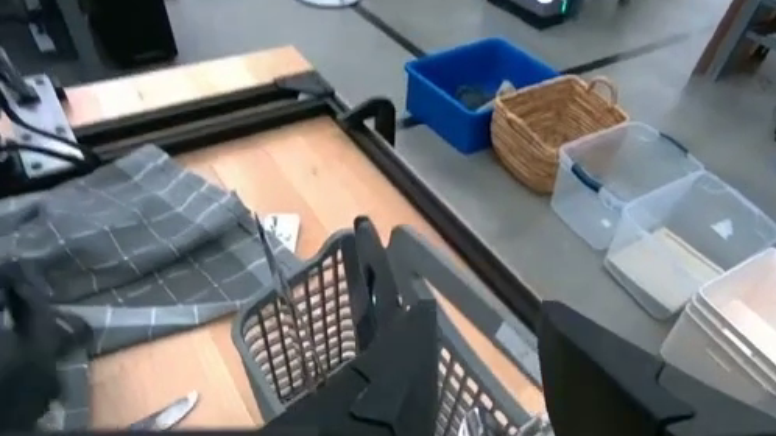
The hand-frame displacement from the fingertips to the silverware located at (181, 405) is 21 centimetres to the left, 20 centimetres down and 22 centimetres forward.
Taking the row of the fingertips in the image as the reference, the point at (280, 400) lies below it.
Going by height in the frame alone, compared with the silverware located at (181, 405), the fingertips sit higher.
